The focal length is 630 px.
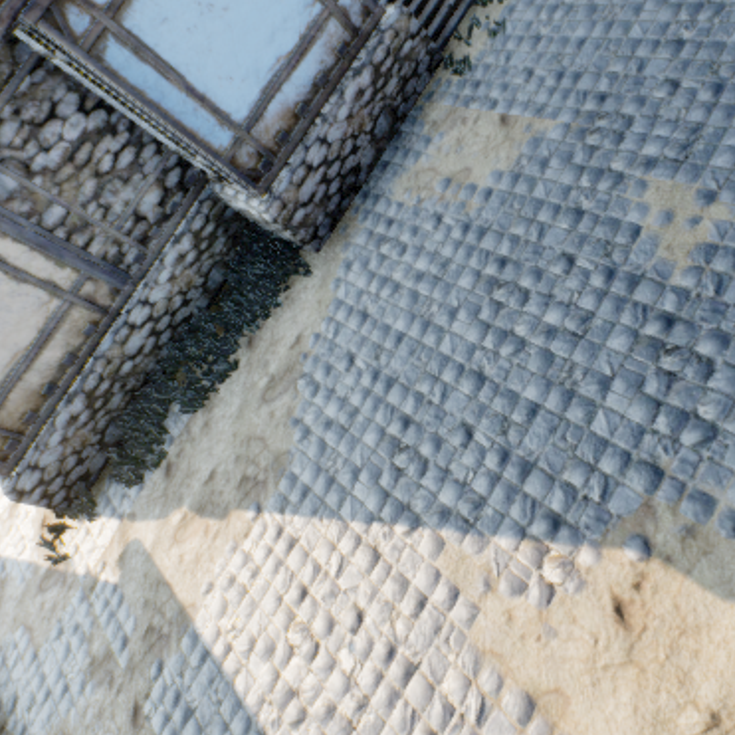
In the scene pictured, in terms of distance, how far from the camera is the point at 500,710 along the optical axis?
5.01 m

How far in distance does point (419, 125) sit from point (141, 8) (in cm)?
352

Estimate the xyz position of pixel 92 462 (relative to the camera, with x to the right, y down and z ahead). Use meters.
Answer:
(-3.87, 1.33, 9.96)

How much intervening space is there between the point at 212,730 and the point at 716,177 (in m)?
7.29

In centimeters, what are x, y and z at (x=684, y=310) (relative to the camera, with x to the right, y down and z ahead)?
(277, -51, 515)

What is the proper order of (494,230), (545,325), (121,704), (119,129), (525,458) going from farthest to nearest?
(119,129) > (121,704) > (494,230) > (545,325) > (525,458)

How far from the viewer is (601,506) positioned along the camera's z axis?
504 cm

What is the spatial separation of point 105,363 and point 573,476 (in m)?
6.88

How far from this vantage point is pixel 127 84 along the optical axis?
7.01 metres

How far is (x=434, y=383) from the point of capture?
666 centimetres

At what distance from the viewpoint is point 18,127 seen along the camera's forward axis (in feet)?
26.3

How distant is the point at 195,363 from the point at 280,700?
15.3 ft

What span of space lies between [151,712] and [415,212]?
6375 mm

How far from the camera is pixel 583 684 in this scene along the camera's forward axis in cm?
467

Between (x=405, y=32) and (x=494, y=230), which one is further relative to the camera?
(x=405, y=32)

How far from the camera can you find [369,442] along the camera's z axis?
22.8 feet

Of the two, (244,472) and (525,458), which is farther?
(244,472)

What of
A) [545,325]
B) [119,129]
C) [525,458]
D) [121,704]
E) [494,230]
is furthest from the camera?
[119,129]

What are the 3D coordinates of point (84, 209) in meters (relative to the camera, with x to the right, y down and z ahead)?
(-3.58, -2.10, 8.75)

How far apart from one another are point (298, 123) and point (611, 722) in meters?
7.31

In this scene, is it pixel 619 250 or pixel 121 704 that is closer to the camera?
pixel 619 250

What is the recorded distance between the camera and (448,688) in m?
5.36

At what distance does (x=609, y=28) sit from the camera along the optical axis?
694cm
